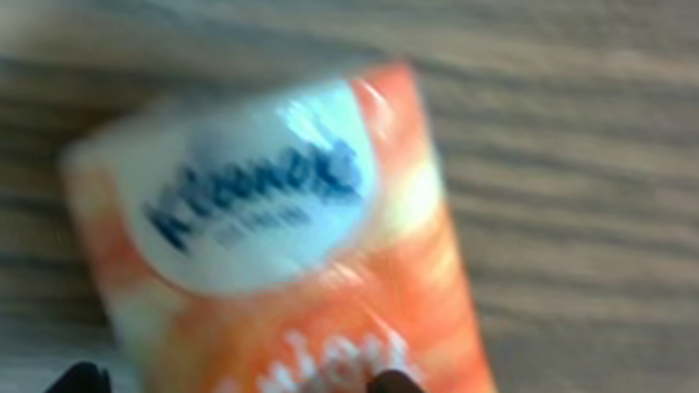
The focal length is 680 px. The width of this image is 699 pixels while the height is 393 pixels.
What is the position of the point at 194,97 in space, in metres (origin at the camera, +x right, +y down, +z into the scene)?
(-0.026, -0.017, 0.112)

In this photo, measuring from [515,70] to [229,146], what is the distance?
2.59 inches

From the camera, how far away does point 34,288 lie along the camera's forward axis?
0.358 feet

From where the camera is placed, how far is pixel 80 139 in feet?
0.35

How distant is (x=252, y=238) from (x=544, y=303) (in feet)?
0.24

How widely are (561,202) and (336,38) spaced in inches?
2.10

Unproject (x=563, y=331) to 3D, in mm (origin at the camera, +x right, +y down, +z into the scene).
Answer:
(40, 26, 141)

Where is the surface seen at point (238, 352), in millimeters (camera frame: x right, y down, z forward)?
(-15, 20, 88)

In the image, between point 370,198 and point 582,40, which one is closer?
point 370,198

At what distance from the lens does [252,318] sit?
0.09 m

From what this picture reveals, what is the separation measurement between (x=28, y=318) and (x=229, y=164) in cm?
5.3

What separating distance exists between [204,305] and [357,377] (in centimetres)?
2.2

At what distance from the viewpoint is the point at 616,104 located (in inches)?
5.36

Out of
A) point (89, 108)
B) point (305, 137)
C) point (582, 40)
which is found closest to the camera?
point (305, 137)

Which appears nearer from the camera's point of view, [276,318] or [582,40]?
[276,318]

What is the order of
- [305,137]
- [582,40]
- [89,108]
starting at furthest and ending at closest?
[582,40] > [89,108] > [305,137]

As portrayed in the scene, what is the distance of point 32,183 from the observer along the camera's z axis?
10.6 centimetres

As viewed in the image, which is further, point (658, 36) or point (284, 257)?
point (658, 36)

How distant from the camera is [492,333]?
0.447 feet

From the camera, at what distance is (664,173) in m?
0.14

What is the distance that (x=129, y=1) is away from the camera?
106 millimetres

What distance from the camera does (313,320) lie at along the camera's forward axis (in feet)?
0.29
